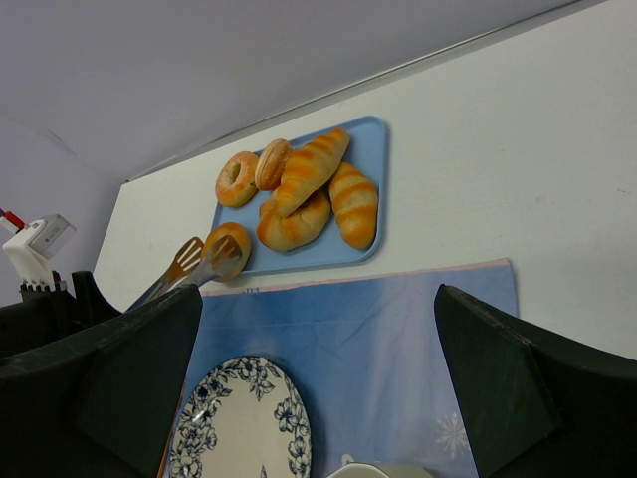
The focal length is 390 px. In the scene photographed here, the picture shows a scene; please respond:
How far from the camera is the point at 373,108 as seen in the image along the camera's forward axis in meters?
0.57

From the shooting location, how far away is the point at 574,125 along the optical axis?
39.9 centimetres

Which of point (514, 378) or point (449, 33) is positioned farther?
point (449, 33)

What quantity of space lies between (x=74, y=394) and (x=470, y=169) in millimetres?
447

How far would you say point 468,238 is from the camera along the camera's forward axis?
41.3cm

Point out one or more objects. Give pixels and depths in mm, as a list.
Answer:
- tong blades (225, 257): 551 mm

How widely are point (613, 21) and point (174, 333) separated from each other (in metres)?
0.55

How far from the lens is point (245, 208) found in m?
0.64

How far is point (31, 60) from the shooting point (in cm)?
65.7

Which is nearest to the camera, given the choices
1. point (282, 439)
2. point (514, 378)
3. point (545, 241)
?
point (514, 378)

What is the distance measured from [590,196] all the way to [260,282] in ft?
1.31

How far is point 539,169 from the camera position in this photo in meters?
0.40

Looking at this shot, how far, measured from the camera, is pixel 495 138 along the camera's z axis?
444 millimetres

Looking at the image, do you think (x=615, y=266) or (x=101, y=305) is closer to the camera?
(x=615, y=266)

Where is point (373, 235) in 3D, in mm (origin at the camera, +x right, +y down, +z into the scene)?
(70, -2, 468)

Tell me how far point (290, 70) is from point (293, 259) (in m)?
0.31

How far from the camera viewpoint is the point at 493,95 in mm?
469

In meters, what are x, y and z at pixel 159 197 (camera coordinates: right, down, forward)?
(-0.323, -0.082, 0.813)
